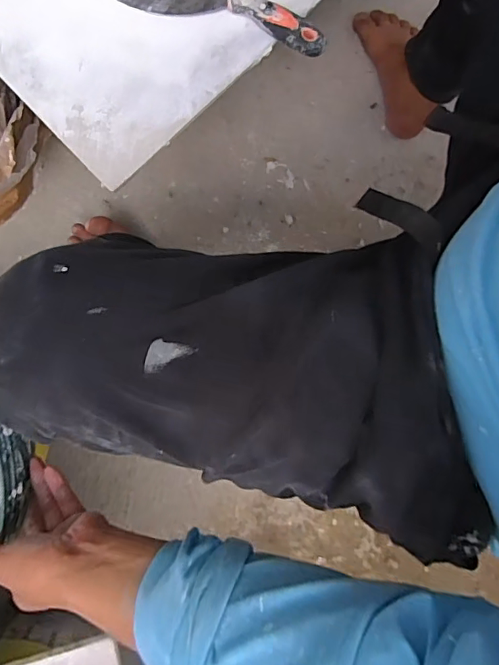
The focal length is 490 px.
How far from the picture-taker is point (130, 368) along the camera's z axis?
0.296 meters

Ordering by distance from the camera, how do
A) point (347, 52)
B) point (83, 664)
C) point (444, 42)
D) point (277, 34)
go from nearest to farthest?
point (277, 34) → point (83, 664) → point (444, 42) → point (347, 52)

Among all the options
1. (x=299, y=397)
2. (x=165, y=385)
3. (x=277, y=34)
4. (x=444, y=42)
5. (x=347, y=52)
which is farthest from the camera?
(x=347, y=52)

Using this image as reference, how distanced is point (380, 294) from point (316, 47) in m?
0.246

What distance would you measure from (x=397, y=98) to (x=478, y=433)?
559 mm

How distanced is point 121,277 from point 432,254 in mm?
247

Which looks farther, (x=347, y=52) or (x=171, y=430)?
(x=347, y=52)

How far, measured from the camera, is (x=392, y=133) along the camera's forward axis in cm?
79.5

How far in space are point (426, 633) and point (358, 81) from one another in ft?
2.481

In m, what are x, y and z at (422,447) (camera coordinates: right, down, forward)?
(0.110, 0.064, 0.365)

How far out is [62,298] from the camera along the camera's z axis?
28.2 centimetres

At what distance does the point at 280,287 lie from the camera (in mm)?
352

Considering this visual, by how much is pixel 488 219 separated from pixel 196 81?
0.953ft

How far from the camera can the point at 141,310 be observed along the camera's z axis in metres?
0.296

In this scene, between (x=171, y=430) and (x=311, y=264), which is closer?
(x=171, y=430)

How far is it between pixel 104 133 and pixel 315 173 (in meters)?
0.453

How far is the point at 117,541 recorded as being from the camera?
444 millimetres

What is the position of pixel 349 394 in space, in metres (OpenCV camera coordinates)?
(0.064, 0.033, 0.355)

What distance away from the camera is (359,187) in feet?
2.647

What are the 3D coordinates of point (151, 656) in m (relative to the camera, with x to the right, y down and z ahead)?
(-0.070, 0.201, 0.399)

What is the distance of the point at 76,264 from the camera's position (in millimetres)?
293

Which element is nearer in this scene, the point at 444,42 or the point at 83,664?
the point at 83,664

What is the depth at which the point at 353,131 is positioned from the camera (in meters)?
0.800
